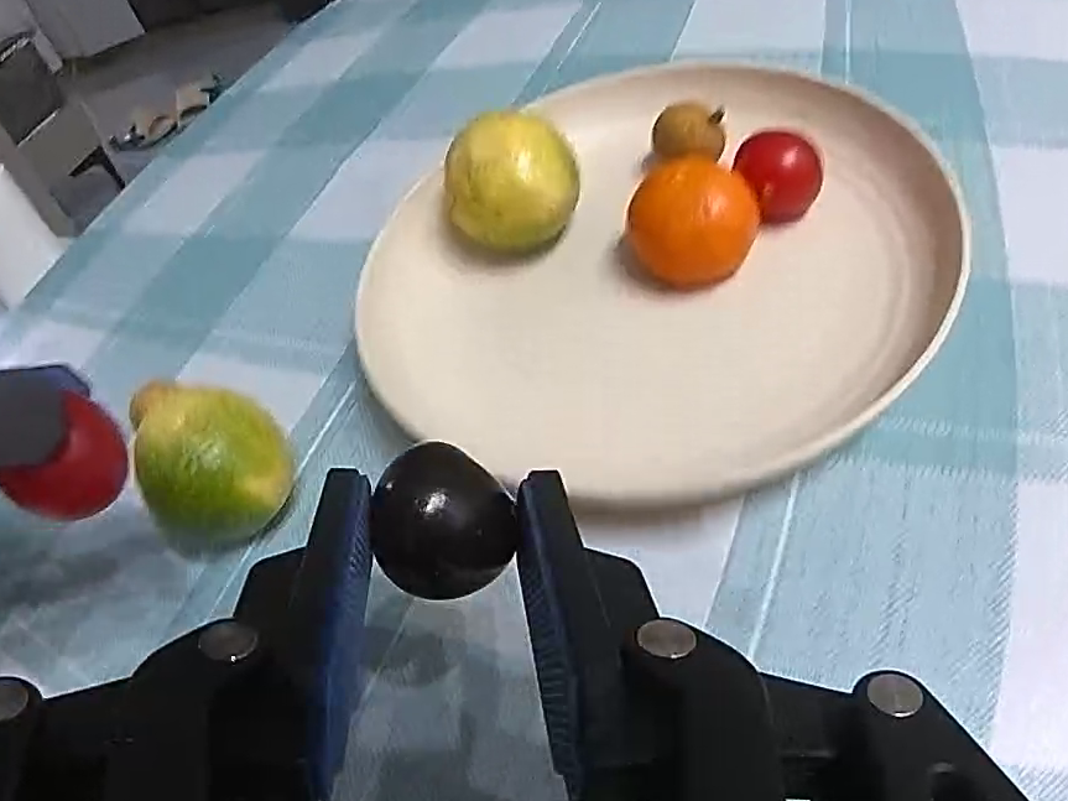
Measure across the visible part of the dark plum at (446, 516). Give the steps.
True size ≈ 2.5 cm
Edges: (387, 576), (489, 474)
Size in the image = √((489 - 387)² + (576 - 474)²) = 144 px
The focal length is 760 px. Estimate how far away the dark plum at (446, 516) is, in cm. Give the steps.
Depth = focal length · true size / size in the image = 760 · 2.5 / 144 = 13.2 cm
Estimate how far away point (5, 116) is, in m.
1.561
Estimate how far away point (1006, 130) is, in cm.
26.8
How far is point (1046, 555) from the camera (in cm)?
15.2
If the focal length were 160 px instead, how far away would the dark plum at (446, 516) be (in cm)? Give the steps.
Depth = focal length · true size / size in the image = 160 · 2.5 / 144 = 2.8 cm
